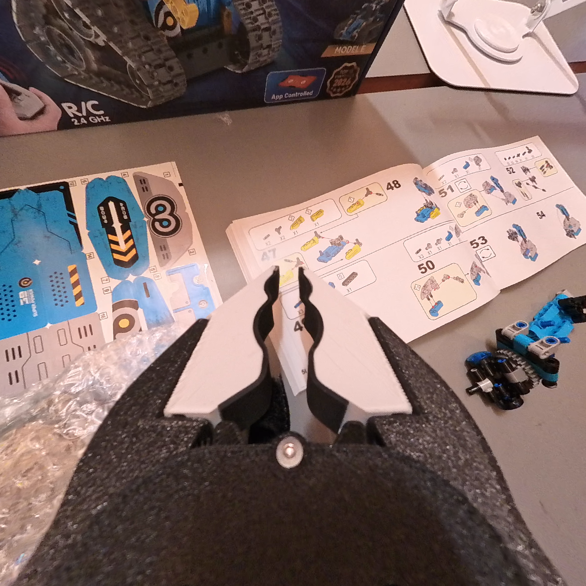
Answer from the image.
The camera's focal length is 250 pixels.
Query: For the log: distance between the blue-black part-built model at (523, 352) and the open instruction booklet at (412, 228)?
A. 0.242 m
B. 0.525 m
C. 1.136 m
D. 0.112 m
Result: D.
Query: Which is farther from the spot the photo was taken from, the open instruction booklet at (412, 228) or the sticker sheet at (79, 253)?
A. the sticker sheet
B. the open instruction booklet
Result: B.
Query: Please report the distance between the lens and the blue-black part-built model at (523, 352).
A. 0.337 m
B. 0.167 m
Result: B.
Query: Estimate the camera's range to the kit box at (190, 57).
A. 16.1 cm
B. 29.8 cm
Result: A.
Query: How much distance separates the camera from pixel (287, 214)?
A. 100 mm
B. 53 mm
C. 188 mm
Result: C.
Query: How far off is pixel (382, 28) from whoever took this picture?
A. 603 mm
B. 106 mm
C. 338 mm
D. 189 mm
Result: D.
